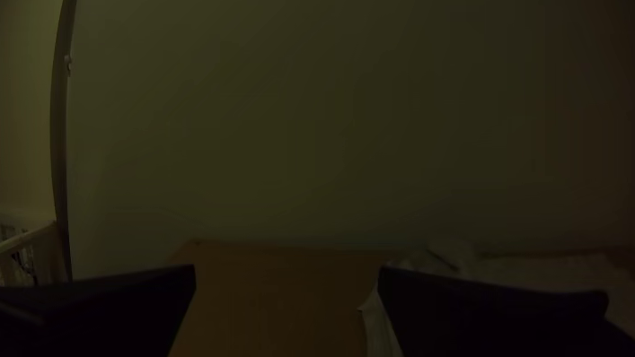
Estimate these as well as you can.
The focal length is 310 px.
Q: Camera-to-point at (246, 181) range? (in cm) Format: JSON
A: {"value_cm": 58.1}
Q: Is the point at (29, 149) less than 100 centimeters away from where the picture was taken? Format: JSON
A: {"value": true}
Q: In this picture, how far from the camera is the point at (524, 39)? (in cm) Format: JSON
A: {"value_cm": 54.1}
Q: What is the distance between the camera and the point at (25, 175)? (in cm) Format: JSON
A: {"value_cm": 58.2}
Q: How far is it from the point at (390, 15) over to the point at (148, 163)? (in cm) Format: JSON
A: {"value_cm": 57.3}
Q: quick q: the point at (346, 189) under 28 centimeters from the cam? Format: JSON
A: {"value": false}
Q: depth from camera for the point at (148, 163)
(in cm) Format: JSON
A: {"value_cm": 57.4}
